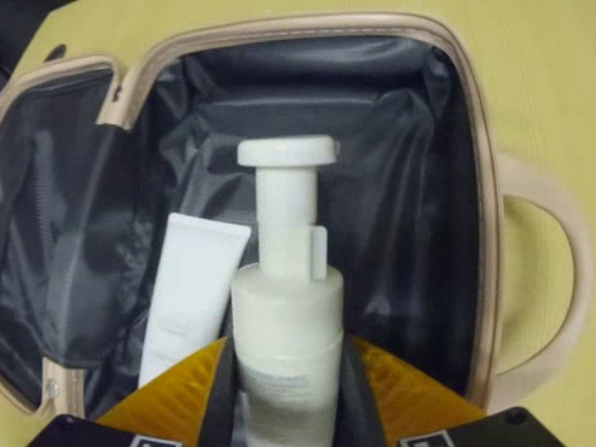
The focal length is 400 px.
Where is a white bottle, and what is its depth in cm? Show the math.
Pixel: (288, 289)
Edges: (232, 310), (341, 310)
Apparent size = 341 − 232 = 109 px
Physical size ≈ 3.3 cm
Depth = focal length × physical size ÷ apparent size = 400 × 3.3 ÷ 109 = 12.1 cm
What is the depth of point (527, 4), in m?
0.32
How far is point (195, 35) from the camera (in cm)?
26.1
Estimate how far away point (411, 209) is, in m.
0.24
